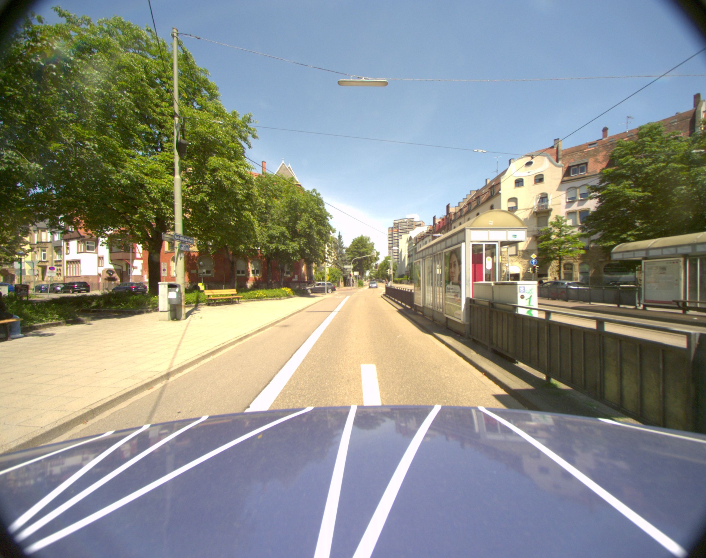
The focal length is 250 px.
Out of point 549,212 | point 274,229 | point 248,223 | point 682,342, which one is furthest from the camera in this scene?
point 549,212

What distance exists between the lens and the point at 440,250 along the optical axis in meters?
7.38

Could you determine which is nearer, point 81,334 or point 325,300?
point 81,334

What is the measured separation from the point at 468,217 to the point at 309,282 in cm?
3521

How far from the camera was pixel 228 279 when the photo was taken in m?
34.0

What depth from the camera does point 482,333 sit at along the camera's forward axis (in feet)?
16.6

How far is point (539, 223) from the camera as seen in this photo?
120 ft

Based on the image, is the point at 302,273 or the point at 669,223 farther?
the point at 302,273

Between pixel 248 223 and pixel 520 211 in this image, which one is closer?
pixel 248 223

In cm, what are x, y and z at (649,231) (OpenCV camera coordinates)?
(2128, -361, 1788)

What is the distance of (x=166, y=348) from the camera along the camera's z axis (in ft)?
19.2

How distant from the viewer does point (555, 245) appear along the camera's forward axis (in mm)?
31255

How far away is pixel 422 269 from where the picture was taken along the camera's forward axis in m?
9.51

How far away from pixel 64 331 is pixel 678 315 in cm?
2078

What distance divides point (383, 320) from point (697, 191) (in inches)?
820

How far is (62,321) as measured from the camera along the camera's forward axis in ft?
24.2

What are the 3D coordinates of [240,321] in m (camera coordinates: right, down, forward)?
(-4.34, 1.54, 9.49)

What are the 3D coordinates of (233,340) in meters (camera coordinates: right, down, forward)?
(-3.28, 1.59, 6.70)

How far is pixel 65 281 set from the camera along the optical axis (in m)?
43.2

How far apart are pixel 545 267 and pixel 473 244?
130 ft

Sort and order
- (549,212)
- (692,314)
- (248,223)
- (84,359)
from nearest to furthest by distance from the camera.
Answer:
1. (84,359)
2. (692,314)
3. (248,223)
4. (549,212)

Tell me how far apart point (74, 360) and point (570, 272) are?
152 ft

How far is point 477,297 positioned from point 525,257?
3973 centimetres
